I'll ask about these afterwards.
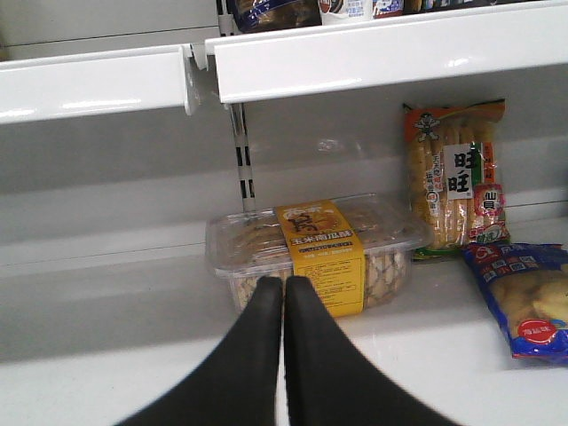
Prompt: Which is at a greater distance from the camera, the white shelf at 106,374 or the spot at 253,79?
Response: the white shelf at 106,374

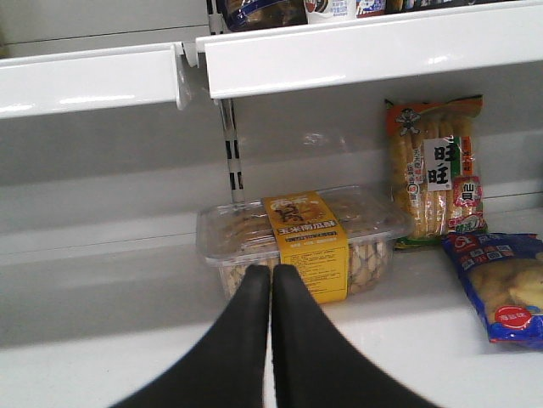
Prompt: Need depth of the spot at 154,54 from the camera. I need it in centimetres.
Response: ~22.2cm

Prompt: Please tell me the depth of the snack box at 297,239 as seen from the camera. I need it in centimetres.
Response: ~45.5cm

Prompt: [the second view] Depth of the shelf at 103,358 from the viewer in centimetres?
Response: ~44.7cm

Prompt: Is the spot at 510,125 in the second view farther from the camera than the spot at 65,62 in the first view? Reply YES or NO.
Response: YES

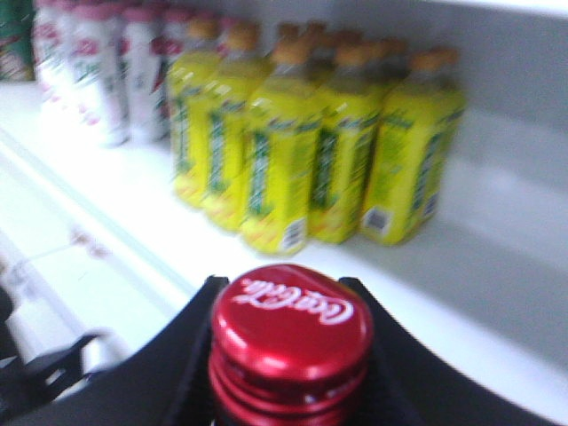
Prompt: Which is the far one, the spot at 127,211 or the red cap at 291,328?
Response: the spot at 127,211

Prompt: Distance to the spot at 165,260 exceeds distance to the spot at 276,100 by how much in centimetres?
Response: ~6.9cm

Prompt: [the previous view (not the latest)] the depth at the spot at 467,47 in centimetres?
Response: ~21.8cm

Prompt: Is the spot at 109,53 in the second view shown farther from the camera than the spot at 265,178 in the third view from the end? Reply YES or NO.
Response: NO

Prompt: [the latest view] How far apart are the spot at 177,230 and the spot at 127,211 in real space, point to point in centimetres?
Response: ~7.3cm

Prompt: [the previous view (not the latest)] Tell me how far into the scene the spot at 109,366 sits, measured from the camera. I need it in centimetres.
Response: ~43.3cm

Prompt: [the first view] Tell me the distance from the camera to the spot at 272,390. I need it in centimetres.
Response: ~6.8cm

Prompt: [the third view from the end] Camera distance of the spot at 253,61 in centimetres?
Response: ~21.5cm

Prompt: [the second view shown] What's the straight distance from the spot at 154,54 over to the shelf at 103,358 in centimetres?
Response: ~35.6cm

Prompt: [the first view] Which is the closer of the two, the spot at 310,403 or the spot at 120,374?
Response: the spot at 310,403

